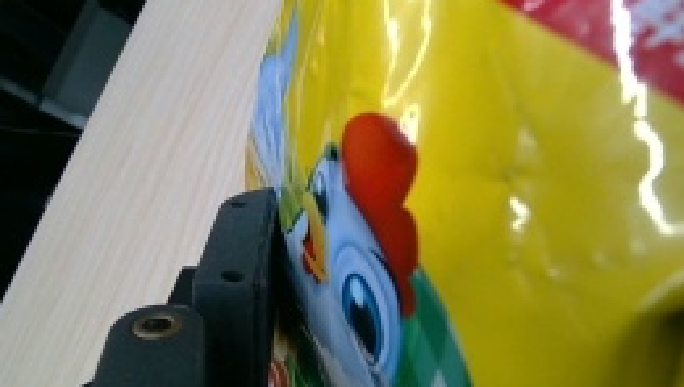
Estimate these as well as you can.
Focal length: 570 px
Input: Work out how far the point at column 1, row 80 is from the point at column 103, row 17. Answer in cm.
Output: approximately 32.2 cm
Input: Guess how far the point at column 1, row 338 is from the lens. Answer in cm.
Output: approximately 45.4 cm
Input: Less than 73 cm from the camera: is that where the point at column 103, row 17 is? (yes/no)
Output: no
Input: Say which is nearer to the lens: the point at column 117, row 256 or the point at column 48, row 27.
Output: the point at column 117, row 256
